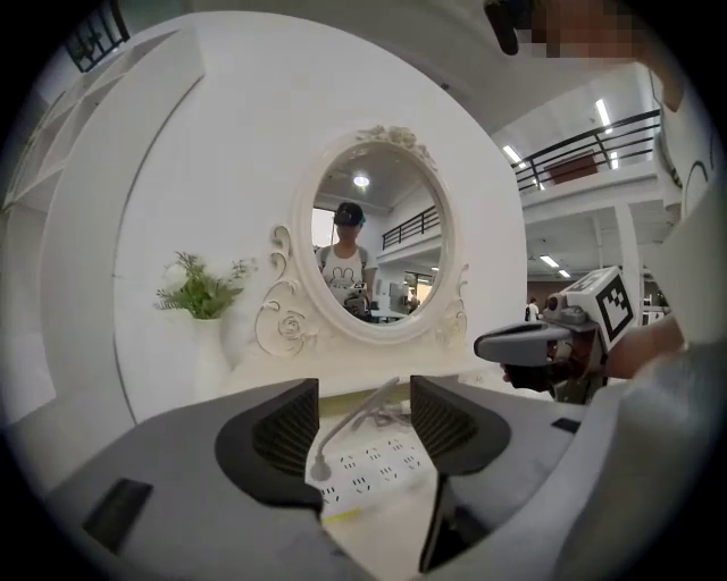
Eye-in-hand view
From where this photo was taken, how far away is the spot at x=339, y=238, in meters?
0.444 meters
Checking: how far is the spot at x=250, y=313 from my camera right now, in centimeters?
35.0 centimeters
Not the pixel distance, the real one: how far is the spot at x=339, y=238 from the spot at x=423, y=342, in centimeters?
39.7 centimeters
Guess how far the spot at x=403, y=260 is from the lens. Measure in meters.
0.529 meters
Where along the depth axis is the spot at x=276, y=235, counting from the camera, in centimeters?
35.9 centimeters
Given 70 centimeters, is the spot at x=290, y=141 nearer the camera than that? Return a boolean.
true
